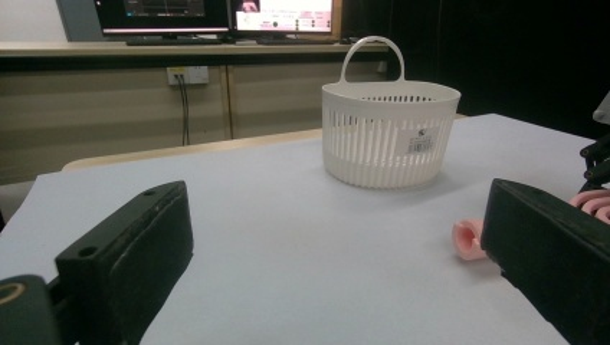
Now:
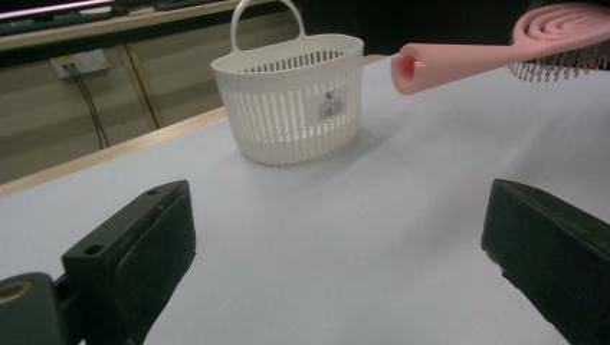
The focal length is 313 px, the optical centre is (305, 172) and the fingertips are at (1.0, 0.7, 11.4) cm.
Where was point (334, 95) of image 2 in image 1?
[426, 133]
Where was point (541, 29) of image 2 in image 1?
out of view
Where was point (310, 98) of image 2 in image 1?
[404, 131]
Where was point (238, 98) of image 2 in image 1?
[338, 118]
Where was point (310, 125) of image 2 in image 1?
[397, 156]
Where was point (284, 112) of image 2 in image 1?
[377, 139]
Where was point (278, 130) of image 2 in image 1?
[367, 153]
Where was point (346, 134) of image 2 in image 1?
[427, 172]
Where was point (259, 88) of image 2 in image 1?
[361, 113]
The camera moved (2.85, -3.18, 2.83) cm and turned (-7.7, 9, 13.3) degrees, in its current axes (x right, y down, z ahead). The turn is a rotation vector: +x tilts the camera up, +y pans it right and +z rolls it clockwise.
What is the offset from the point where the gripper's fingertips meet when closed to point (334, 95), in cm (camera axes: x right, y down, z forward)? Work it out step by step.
Same point in image 1: (426, 133)
Lens distortion: small
Without the rotation = (426, 133) rotated by (7.7, -9, -13.3) degrees = (359, 71)
Disparity in x = 359 - 334 = 25 px
Pixels from centre = 359 - 305 = 54 px
Depth = (focal length × move right - pixels from centre × move ahead) / disparity = (313 × 2.85 - 54 × 2.83) / 25 = (892.05 - 152.82) / 25 = 739.23 / 25 = 29.6 cm
Right of the camera = (x - centre x) × depth / focal length = (334 - 305) × 29.6 / 313 = 2.7 cm
Down from the camera = (y - centre y) × depth / focal length = (95 - 172) × 29.6 / 313 = -7.3 cm
From the fingertips = (right, down, depth) - fingertips = (2.7, -7.3, 29.6) - (1.0, 0.7, 11.4) = (1.7, -8.0, 18.2) cm
Between the fingers? no
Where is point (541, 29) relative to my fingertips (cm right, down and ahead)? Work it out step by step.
Same point in image 1: out of view, so can't triangulate
Depth ≈ 23.8 cm
Right of the camera ≈ 18.1 cm
Down from the camera ≈ -11.0 cm
From the fingertips = (right, down, depth) - fingertips = (18.1, -11.0, 23.8) - (1.0, 0.7, 11.4) = (17.1, -11.7, 12.4) cm
Between the fingers? no
